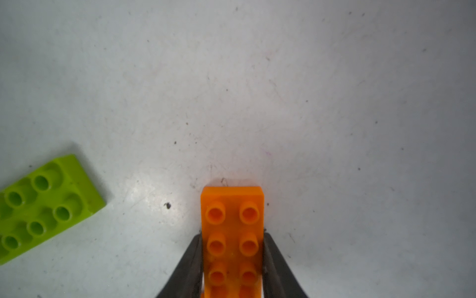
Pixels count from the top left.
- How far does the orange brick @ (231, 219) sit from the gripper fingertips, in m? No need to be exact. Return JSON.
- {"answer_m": 0.02}
